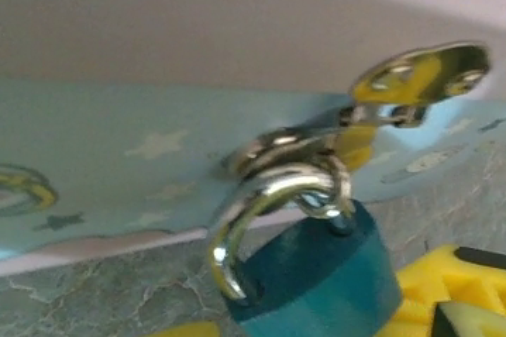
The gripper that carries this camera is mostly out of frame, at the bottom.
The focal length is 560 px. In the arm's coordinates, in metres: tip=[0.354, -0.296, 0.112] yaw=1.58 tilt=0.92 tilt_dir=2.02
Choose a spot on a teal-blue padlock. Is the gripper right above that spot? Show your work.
Teal-blue padlock: pixel (316, 291)
Spot straight below the gripper: (68, 232)
Error right in the picture ≈ -0.010 m, ignoring height (the point only appears right of the landing spot because of the viewpoint)
Error up in the picture ≈ 0.013 m, ignoring height (the point only appears below the landing spot because of the viewpoint)
Picture right, in the arm's axes = (cos(yaw), sin(yaw)) = (cos(1.58), sin(1.58)) = (-0.009, 1.000)
Picture up, in the arm's axes = (-sin(yaw), cos(yaw)) = (-1.000, -0.009)
Move = error right × picture right + error up × picture up = -0.010 × (-0.009, 1.000) + 0.013 × (-1.000, -0.009) = (-0.013, -0.010) m
Goal = tip + move = (0.354, -0.296) + (-0.013, -0.010) = (0.341, -0.306) m
Length of the move = √((-0.013)² + (-0.010)²) = 0.016 m
Lined up (within 0.02 m)? 0.016 < 0.02, so yes
